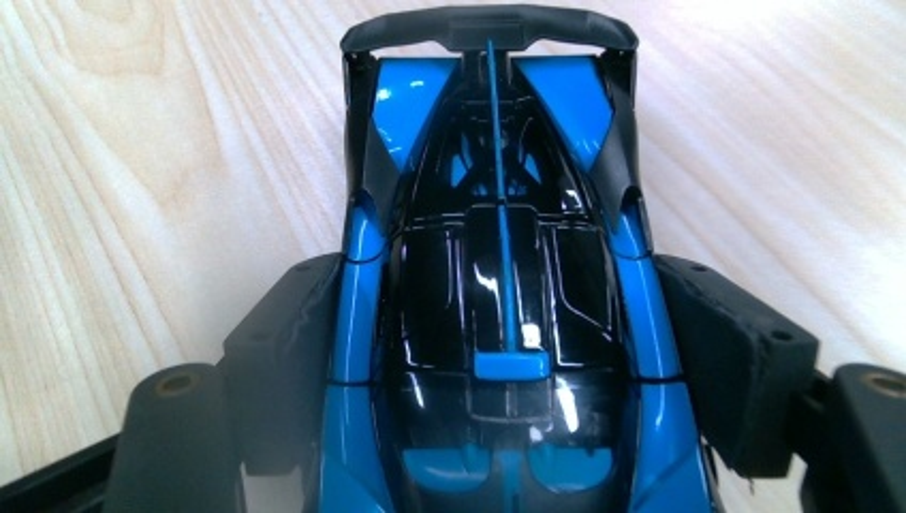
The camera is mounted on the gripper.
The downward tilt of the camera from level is 66°.
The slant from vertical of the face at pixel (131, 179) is 90°.
